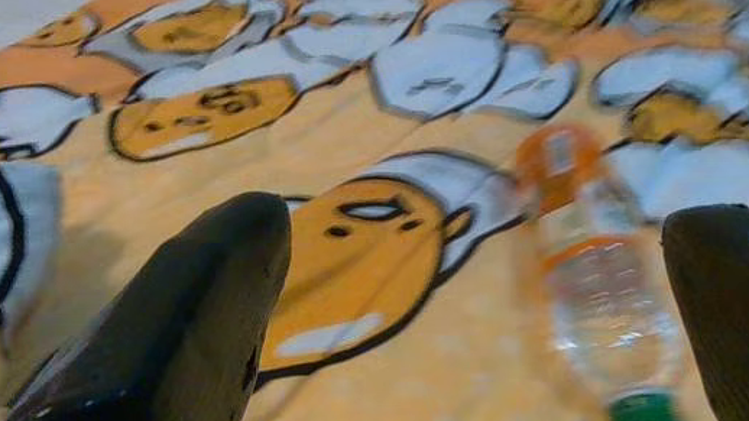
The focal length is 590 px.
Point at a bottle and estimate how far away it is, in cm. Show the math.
Pixel: (615, 333)
Opposite edges: (550, 317), (645, 282)
Size in the image = √((645 − 550)² + (317 − 282)²) = 101 px
True size ≈ 4.9 cm
Distance from the camera = focal length × true size ÷ size in the image = 590 × 4.9 ÷ 101 = 28.6 cm
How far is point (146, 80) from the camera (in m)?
0.493
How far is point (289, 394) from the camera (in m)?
0.255
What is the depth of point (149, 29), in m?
0.587
